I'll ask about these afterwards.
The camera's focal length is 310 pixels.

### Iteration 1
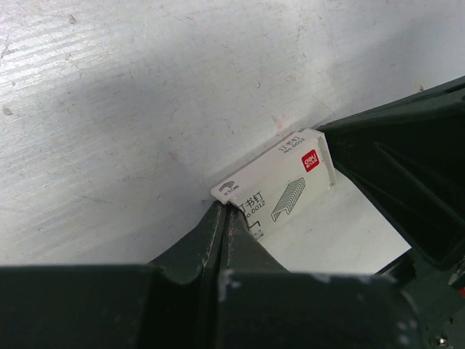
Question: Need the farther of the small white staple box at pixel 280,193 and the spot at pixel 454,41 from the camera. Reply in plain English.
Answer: The spot at pixel 454,41 is more distant.

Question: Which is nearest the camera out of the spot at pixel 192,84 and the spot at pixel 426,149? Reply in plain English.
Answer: Looks like the spot at pixel 426,149.

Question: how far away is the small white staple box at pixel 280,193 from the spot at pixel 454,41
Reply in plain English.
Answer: 6.0 inches

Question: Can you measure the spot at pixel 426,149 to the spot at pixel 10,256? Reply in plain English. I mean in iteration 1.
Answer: About 6.3 inches, straight-line.

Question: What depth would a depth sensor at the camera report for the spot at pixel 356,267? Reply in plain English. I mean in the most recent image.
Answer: Around 7.9 inches.


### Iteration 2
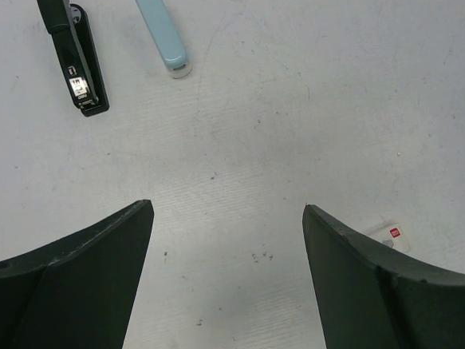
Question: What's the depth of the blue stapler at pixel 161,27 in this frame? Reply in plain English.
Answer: The blue stapler at pixel 161,27 sits about 14.0 inches away.

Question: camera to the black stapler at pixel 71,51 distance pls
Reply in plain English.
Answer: Depth: 13.6 inches.

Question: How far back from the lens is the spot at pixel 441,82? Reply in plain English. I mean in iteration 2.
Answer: Roughly 14.4 inches.

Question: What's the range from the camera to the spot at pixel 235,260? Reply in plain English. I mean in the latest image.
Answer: Roughly 13.3 inches.

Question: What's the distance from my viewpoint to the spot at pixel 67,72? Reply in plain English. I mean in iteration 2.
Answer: That's 13.6 inches.

